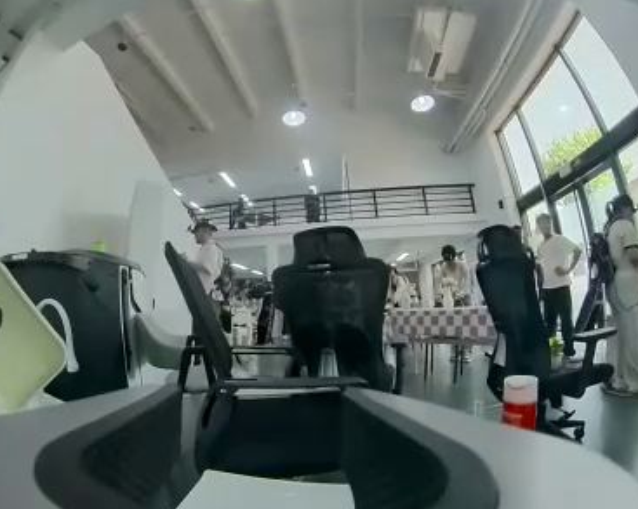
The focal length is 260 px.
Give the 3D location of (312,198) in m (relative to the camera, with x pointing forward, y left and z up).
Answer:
(6.203, 0.145, 1.324)

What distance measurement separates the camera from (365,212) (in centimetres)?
607.3

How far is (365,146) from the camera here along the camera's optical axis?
243.05 inches

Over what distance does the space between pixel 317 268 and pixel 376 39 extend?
5.372 meters

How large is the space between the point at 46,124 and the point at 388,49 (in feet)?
18.496

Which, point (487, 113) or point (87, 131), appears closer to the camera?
point (87, 131)

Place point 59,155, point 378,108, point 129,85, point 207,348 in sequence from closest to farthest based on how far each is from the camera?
point 207,348
point 59,155
point 129,85
point 378,108

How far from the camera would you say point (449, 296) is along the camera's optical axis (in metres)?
2.354

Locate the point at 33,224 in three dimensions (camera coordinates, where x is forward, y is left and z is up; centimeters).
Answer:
(117.9, 199.3, 23.0)

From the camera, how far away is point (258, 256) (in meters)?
6.079

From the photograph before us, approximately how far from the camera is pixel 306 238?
1.087 m

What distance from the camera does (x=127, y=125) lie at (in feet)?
8.188

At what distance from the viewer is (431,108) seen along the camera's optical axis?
18.049ft

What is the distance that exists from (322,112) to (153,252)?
569.1 cm

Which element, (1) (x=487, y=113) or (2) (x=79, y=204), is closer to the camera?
(2) (x=79, y=204)

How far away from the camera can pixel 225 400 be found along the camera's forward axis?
485 mm

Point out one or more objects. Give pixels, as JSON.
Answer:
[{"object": "soap dish", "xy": [18, 332]}]

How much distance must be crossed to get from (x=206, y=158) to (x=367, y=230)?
14.924ft
